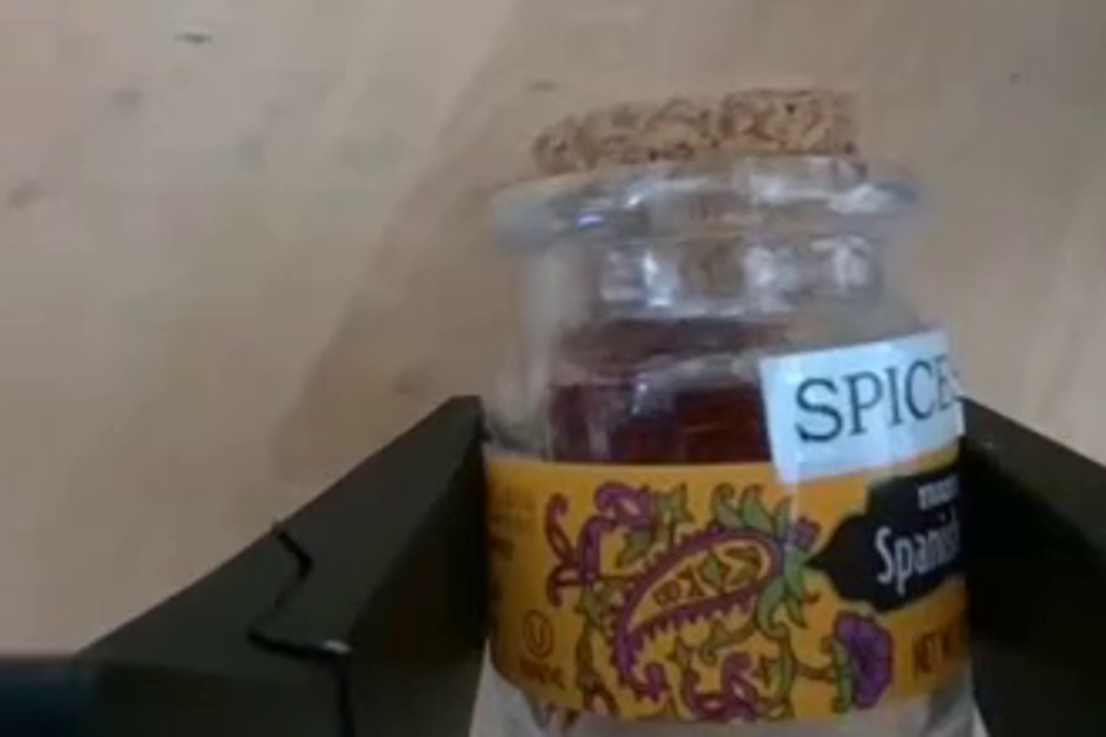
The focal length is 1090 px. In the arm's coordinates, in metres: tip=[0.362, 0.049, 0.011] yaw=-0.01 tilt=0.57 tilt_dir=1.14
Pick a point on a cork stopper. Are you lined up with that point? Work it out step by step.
Cork stopper: at (621, 135)
Spot straight below the gripper: (707, 436)
Gap right in the picture ≈ -0.013 m
Gap up in the picture ≈ 0.026 m
Picture right, in the arm's axes = (cos(yaw), sin(yaw)) = (cos(-0.01), sin(-0.01)) = (1.000, -0.010)
Picture up, in the arm's axes = (-sin(yaw), cos(yaw)) = (0.010, 1.000)
Move = gap right · picture right + gap up · picture up = -0.013 · (1.000, -0.010) + 0.026 · (0.010, 1.000) = (-0.013, 0.026) m
Target = tip + move = (0.362, 0.049) + (-0.013, 0.026) = (0.349, 0.075) m
Distance to move = √((-0.013)² + 0.026²) = 0.029 m
Lined up (within 0.02 m)? 0.029 ≥ 0.02, so no
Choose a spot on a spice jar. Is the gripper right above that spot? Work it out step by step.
Spice jar: at (725, 403)
Spot straight below the gripper: (707, 436)
Gap right in the picture ≈ -0.008 m
Gap up in the picture ≈ 0.003 m
Picture right, in the arm's axes = (cos(yaw), sin(yaw)) = (cos(-0.01), sin(-0.01)) = (1.000, -0.010)
Picture up, in the arm's axes = (-sin(yaw), cos(yaw)) = (0.010, 1.000)
Move = gap right · picture right + gap up · picture up = -0.008 · (1.000, -0.010) + 0.003 · (0.010, 1.000) = (-0.008, 0.003) m
Target = tip + move = (0.362, 0.049) + (-0.008, 0.003) = (0.354, 0.052) m
Distance to move = √((-0.008)² + 0.003²) = 0.009 m
Lined up (within 0.02 m)? 0.009 < 0.02, so yes
